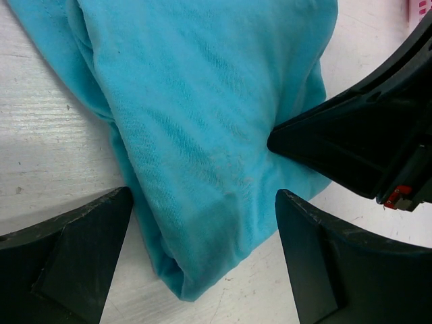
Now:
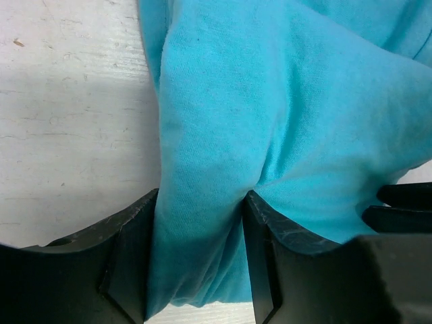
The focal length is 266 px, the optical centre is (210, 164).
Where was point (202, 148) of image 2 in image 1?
moved
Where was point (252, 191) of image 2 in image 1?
on the gripper
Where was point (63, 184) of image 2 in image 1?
out of view
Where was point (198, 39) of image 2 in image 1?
moved
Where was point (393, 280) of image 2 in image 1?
on the gripper
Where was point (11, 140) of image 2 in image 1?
out of view
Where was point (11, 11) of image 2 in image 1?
out of view
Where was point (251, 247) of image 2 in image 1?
on the gripper
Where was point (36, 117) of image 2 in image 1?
out of view
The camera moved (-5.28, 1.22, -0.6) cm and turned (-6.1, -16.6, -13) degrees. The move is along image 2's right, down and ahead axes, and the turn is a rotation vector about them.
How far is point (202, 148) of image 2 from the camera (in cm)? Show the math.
Match in image 1: it moved, so can't triangulate
Depth by eye ≈ 10.8 cm
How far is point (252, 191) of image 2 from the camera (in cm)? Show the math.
Match in image 1: it moves with the camera, so can't triangulate
Depth by eye ≈ 13.5 cm
